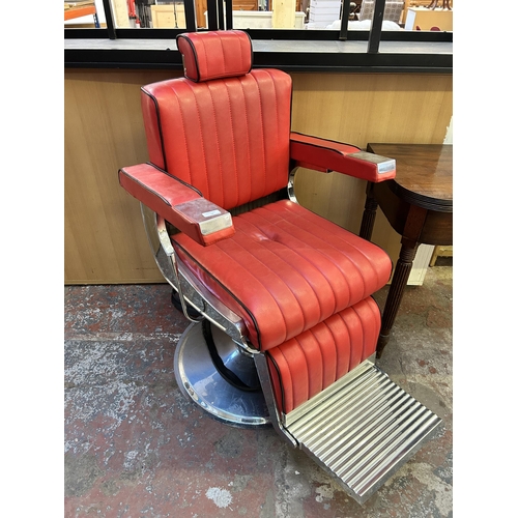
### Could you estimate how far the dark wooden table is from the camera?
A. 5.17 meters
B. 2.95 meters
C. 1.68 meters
C

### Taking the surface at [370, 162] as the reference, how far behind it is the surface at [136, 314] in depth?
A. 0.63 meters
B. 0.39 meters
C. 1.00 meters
A

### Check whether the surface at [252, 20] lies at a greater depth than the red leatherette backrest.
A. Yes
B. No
A

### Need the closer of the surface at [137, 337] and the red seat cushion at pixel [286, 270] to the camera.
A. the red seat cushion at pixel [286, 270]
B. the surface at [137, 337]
A

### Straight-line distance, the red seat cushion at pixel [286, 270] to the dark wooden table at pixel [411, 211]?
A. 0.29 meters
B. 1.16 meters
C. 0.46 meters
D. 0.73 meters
C

